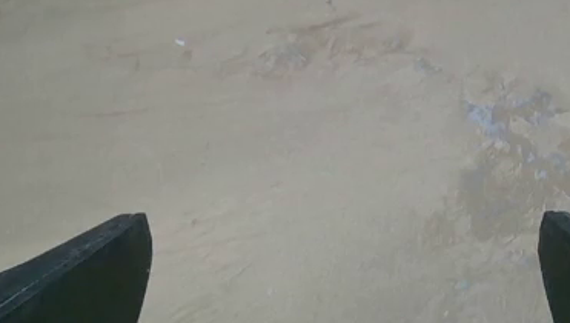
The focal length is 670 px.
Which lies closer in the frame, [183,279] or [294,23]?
[183,279]

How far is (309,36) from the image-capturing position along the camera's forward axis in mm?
366

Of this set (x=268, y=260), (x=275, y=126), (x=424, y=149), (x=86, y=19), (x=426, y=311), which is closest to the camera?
(x=426, y=311)

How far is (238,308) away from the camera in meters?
0.272

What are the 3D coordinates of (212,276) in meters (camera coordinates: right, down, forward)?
(-0.029, 0.047, 0.283)

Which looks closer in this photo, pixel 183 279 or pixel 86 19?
pixel 183 279

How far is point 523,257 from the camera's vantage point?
0.265 meters

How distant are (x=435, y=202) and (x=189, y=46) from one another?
169 mm

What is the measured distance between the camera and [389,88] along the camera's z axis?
332 mm

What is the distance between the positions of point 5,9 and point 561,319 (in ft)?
1.284

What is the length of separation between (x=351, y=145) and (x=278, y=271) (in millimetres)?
72

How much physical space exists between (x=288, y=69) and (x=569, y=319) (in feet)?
0.814

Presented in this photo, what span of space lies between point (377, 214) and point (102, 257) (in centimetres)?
18.2

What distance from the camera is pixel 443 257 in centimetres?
27.1

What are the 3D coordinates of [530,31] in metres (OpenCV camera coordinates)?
(0.132, -0.069, 0.343)

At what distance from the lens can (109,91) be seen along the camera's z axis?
0.362 metres

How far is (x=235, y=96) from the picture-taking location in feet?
1.134

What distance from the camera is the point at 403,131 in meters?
0.314

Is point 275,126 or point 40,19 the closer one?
point 275,126

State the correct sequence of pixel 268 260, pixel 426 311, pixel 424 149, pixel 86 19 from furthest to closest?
pixel 86 19, pixel 424 149, pixel 268 260, pixel 426 311

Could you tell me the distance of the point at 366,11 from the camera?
1.220 ft

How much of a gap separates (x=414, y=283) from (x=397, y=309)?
0.51 inches

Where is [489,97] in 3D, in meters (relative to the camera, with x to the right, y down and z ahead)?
(0.101, -0.031, 0.319)
